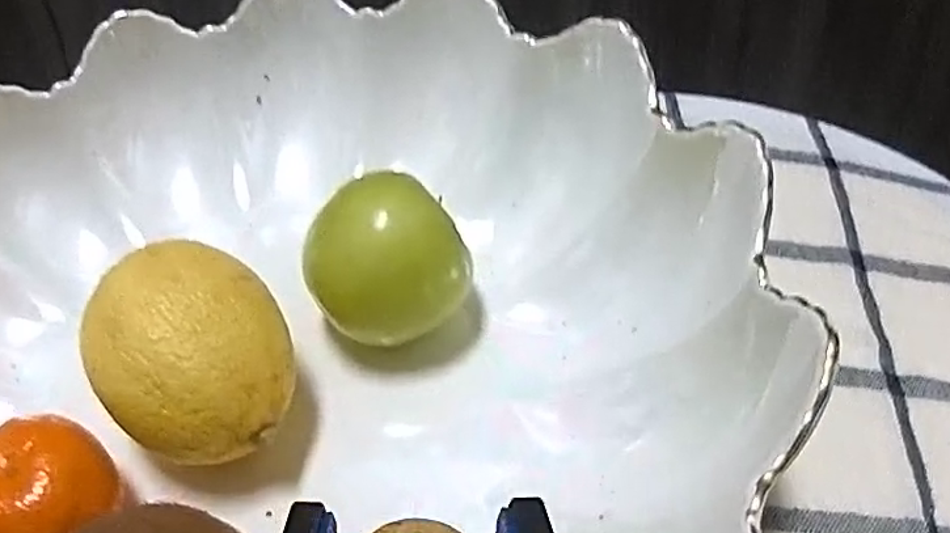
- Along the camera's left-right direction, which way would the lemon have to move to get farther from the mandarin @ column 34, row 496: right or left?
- right
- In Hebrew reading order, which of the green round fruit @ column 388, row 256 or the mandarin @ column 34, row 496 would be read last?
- the mandarin
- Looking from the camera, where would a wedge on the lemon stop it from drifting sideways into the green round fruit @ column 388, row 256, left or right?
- right
